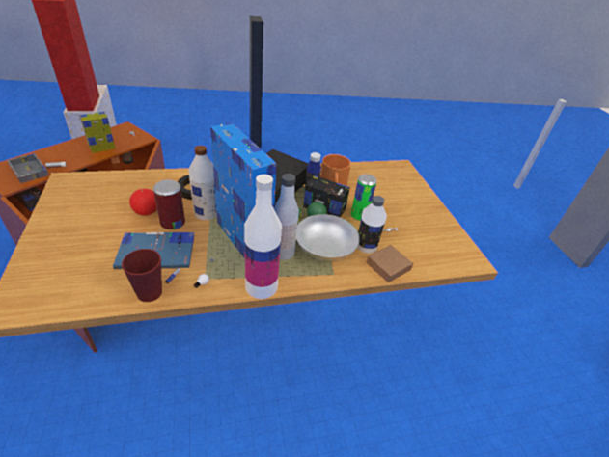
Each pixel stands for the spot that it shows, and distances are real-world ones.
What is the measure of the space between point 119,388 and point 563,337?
84.46 inches

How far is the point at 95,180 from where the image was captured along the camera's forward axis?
1.175 m

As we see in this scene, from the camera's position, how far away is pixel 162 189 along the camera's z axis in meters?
0.969

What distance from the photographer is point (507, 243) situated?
100.82 inches

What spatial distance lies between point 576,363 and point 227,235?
73.74 inches

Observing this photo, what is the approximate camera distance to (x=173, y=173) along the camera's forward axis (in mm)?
1243

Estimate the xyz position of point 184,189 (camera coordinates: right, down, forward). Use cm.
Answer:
(-35.1, -11.5, 114.1)

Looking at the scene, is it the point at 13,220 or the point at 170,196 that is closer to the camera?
the point at 170,196

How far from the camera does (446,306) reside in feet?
6.899

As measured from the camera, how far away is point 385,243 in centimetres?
107.5

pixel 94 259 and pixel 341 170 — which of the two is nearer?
pixel 94 259

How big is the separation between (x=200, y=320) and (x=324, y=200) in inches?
43.24

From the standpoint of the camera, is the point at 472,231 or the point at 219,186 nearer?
the point at 219,186

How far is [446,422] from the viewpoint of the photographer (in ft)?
5.311

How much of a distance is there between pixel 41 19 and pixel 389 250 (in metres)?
2.466

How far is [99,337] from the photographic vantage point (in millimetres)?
1774

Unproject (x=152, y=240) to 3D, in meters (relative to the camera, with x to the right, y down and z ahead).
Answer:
(-0.384, 0.030, 0.986)
